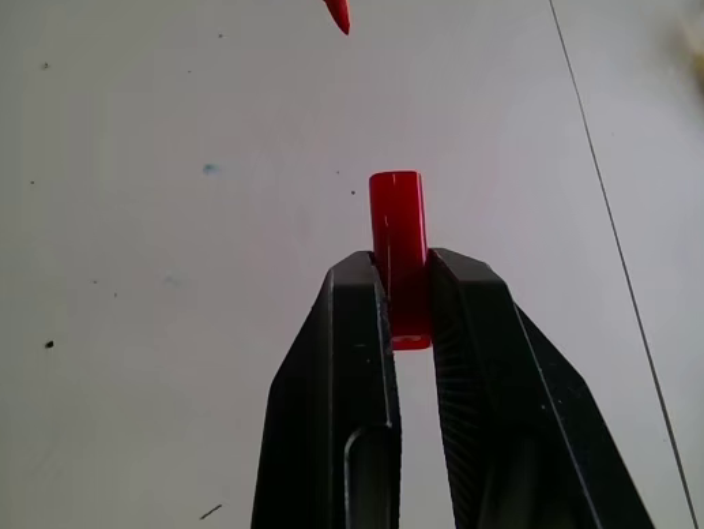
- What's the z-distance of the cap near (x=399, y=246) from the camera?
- 0.098 metres
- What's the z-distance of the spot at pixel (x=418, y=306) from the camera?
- 0.095 metres
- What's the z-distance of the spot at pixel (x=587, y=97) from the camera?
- 0.285 metres
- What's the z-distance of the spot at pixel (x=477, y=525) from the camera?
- 0.068 metres
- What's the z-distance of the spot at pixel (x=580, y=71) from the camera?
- 0.291 metres
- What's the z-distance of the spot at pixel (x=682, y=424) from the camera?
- 0.224 metres
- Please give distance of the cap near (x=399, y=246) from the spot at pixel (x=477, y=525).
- 0.047 metres
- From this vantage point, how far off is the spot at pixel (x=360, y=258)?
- 0.096 metres
